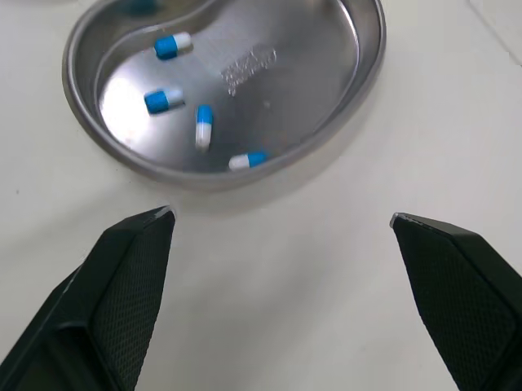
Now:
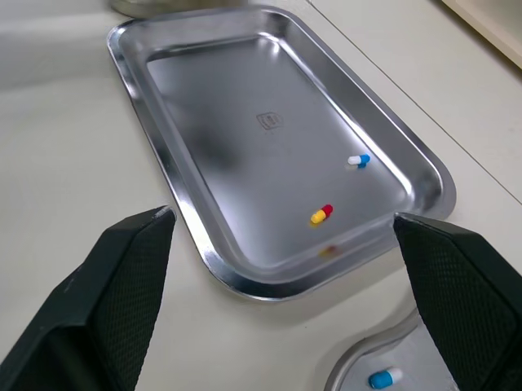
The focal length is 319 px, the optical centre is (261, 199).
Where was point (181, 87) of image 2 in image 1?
out of view
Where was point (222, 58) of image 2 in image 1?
out of view
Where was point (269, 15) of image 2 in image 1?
out of view
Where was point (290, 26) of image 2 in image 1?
out of view
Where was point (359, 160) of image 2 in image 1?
out of view
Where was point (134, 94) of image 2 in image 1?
out of view
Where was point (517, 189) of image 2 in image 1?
out of view
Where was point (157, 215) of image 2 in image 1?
on the gripper
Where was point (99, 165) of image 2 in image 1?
out of view
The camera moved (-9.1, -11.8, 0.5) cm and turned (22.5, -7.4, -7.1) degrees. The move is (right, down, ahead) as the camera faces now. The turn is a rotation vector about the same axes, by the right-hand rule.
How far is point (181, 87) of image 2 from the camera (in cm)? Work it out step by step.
Match in image 1: out of view, so can't triangulate
Depth by eye: about 29.7 cm
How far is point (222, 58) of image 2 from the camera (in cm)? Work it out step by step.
Match in image 1: out of view, so can't triangulate
Depth by eye: about 33.0 cm
